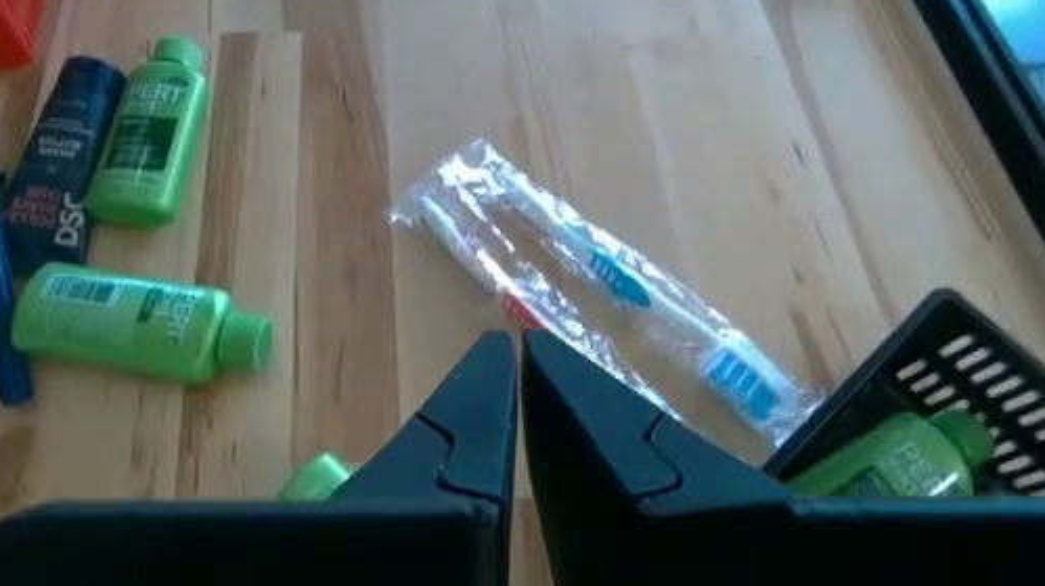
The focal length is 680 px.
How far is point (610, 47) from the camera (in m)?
0.375
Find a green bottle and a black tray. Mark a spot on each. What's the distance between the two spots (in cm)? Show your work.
Green bottle: pixel (147, 327), depth ≈ 26.3 cm
Black tray: pixel (947, 363), depth ≈ 26.5 cm
Difference across the image ≈ 31.5 cm
Depth difference = 26.5 - 26.3 = 0.2 cm
Distance = √(difference across the image² + depth difference²) = √(31.5² + 0.2²) = 31.5 cm
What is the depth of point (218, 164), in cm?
32.7
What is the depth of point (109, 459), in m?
0.261
